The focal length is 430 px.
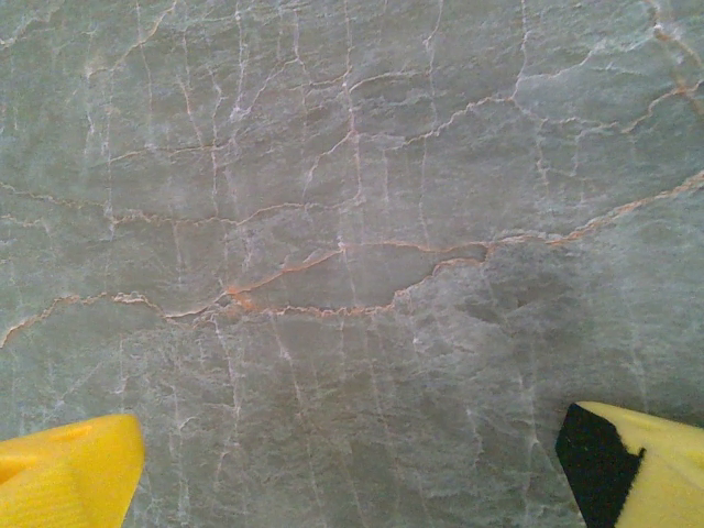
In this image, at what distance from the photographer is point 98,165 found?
0.152 meters

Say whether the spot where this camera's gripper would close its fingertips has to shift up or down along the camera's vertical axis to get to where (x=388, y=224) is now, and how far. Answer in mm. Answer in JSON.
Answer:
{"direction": "up", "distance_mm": 45}

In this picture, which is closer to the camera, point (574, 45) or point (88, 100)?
point (574, 45)

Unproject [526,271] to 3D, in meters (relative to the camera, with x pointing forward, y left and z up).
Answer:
(0.099, -0.041, -0.001)

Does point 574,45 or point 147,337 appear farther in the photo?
point 147,337

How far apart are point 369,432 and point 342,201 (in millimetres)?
60

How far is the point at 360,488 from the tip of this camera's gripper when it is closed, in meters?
0.027

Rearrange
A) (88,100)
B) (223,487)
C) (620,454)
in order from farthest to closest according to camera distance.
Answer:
1. (88,100)
2. (223,487)
3. (620,454)

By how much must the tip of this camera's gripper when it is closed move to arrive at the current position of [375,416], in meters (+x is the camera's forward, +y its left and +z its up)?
(0.016, -0.006, -0.004)

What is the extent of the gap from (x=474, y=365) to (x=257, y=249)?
67 mm

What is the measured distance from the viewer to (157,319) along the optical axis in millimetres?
137

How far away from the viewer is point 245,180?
0.129 metres

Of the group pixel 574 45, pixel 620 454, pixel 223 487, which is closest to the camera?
pixel 620 454

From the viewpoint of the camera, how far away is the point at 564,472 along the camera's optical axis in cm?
9.4

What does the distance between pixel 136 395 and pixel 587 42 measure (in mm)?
158

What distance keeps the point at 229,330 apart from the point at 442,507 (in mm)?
73

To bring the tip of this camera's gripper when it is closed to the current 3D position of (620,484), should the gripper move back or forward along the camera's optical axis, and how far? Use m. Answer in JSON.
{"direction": "back", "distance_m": 0.018}

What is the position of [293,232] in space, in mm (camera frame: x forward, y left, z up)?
(122, 15, 9)

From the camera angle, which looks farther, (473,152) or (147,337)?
(147,337)

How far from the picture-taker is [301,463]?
0.378 feet

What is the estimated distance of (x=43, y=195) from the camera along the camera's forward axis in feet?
0.527

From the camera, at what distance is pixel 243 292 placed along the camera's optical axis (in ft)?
0.413

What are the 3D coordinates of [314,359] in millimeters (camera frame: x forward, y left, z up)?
(116, 9, -25)

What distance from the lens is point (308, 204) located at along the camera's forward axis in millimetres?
121

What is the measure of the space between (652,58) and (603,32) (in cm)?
1.2

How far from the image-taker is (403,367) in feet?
0.353
